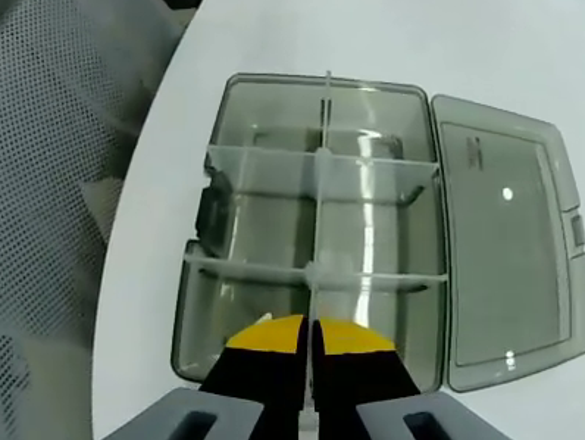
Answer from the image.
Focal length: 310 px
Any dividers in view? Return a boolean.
true
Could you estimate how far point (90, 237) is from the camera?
199 mm
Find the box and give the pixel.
(503, 205)
